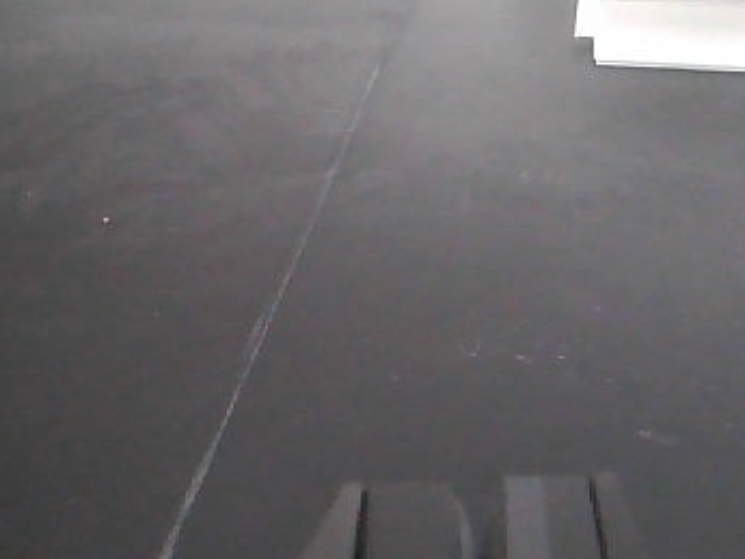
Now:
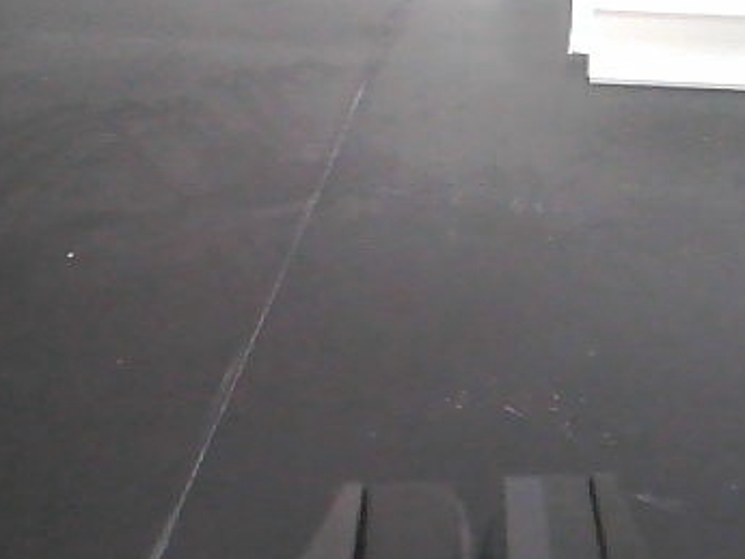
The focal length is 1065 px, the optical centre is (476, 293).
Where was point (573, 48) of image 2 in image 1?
[579, 32]
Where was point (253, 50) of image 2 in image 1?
[272, 34]
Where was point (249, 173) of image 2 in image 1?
[271, 147]
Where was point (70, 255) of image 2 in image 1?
[105, 220]
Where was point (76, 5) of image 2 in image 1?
out of view
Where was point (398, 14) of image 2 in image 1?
[411, 0]
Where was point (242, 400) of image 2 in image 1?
[270, 349]
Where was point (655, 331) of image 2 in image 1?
[656, 289]
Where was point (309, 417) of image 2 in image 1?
[333, 364]
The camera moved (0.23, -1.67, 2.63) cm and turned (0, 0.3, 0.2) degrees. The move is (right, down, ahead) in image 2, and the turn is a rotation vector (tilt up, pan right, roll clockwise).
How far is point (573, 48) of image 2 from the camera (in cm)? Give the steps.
In image 1: (579, 32)
Lens distortion: small
Corrected for the turn = (579, 32) rotated by (0, -0.3, -0.2) degrees = (572, 32)
Shift in y = 32 - 48 = -16 px
Pixels from centre = 32 - 293 = -261 px
Depth = (focal length * move down - pixels from centre * move ahead) / shift = (1065 * (-1.67) - (-261) * 2.63) / (-16) = (-1778.55 - (-686.43)) / (-16) = -1092.12 / (-16) = 68.3 cm
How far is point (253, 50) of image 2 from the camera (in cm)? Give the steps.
In image 1: (272, 34)
Lens distortion: small
Corrected for the turn = (272, 34) rotated by (0, -0.3, -0.2) degrees = (265, 34)
Shift in y = 34 - 50 = -16 px
Pixels from centre = 34 - 293 = -259 px
Depth = (focal length * move down - pixels from centre * move ahead) / shift = (1065 * (-1.67) - (-259) * 2.63) / (-16) = (-1778.55 - (-681.17)) / (-16) = -1097.38 / (-16) = 68.6 cm
